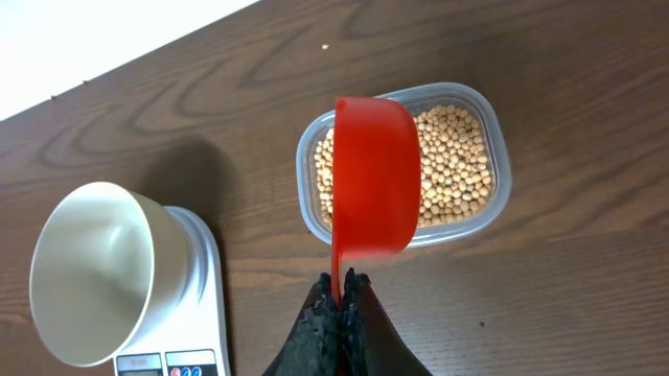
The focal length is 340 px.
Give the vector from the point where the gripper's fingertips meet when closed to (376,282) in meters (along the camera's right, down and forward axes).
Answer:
(0.043, 0.056, 0.224)

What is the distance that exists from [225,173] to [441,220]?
0.258 meters

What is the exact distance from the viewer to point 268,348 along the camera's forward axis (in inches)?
13.64

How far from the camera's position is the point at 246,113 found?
406 mm

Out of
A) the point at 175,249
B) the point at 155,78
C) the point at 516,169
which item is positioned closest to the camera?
the point at 516,169

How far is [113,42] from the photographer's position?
455 millimetres

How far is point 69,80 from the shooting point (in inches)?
20.47

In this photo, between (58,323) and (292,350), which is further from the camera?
(58,323)

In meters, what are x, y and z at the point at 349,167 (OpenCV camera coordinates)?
(0.005, -0.005, 0.096)

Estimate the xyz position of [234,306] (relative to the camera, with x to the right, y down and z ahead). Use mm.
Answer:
(-105, 131, 368)

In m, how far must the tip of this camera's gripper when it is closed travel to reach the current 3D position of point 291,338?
0.028

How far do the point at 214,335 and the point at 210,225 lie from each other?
12.2 cm

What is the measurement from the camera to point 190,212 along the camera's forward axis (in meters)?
0.393

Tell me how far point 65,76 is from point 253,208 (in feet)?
1.276

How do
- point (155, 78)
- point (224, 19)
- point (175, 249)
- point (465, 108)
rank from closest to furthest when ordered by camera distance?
point (465, 108)
point (175, 249)
point (224, 19)
point (155, 78)

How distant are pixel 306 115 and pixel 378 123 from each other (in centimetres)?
28.3

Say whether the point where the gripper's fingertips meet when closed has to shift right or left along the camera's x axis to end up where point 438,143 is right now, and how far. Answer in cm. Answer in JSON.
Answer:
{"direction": "right", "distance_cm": 8.5}

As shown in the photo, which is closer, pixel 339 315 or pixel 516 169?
pixel 339 315

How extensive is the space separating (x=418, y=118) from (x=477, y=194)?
78 mm

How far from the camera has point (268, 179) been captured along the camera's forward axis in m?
0.380

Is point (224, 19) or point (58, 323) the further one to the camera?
point (224, 19)

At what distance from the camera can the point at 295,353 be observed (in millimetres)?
63

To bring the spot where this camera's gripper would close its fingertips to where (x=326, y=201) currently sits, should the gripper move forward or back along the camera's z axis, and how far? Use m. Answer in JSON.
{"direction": "forward", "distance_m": 0.191}

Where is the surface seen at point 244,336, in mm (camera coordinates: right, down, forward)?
(-93, 160, 359)

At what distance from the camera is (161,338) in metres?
0.368

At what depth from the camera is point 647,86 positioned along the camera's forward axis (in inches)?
10.58

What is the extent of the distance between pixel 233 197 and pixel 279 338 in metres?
0.162
